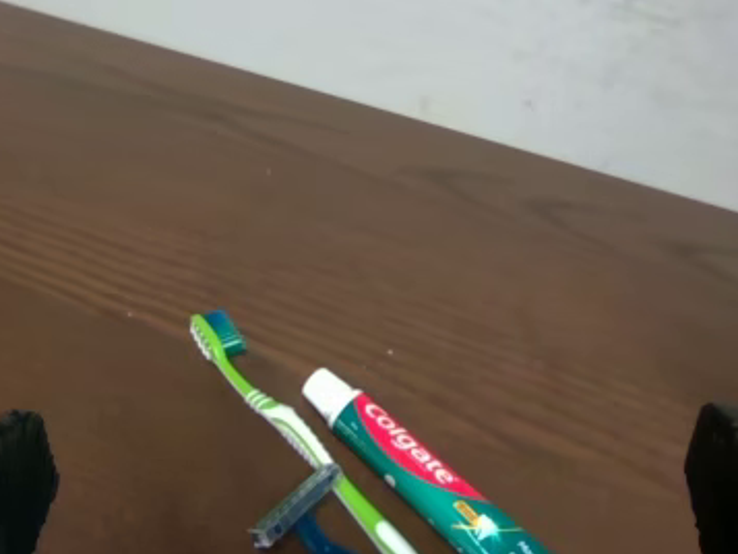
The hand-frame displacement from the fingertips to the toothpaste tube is 2.9 centimetres right, 14.9 centimetres down and 12.1 centimetres forward.
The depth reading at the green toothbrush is 32.7 centimetres.
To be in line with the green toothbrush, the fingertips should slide 6.6 centimetres left.
